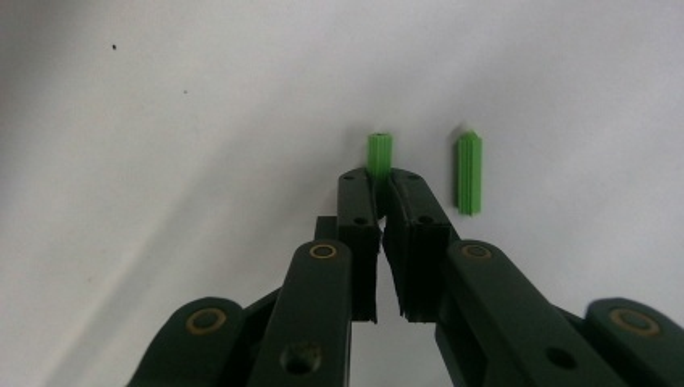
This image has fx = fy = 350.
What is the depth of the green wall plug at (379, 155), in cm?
10.4
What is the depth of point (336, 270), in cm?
6.5
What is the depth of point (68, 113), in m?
0.108
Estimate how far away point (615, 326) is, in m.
0.055
